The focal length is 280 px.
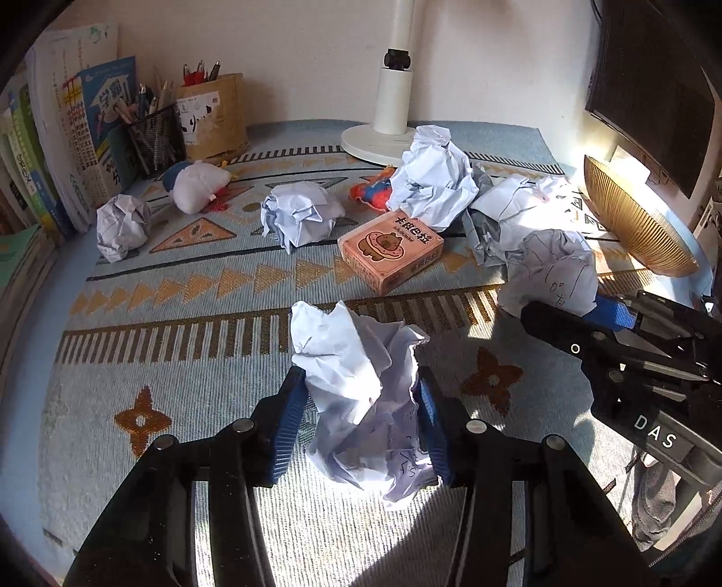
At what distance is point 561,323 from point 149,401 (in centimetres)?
22.0

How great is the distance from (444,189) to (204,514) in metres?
0.227

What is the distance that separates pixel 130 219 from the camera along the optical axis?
172mm

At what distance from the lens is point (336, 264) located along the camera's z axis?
0.632ft

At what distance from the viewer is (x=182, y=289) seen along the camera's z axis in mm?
170

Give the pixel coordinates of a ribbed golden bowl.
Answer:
(632,221)

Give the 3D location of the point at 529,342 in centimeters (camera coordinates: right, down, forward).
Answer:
(11.4, 2.8, 15.7)

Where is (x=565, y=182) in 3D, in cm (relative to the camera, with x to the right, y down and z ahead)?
(26.0, -14.9, 25.1)

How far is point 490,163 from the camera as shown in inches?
14.02

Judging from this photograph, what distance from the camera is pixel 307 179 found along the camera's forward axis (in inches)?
10.79

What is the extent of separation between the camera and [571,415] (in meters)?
0.124

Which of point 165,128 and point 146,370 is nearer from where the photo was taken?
point 146,370

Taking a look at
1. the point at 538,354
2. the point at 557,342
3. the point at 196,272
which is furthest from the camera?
the point at 196,272

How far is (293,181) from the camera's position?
27.0cm

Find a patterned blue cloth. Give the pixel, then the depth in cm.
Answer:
(181, 352), 14.0 cm

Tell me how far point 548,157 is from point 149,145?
0.701 meters

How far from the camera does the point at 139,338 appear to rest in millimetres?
142

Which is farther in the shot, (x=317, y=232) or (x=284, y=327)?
(x=317, y=232)

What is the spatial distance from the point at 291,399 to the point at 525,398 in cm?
12.9

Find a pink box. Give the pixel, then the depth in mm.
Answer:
[391,253], 170 mm
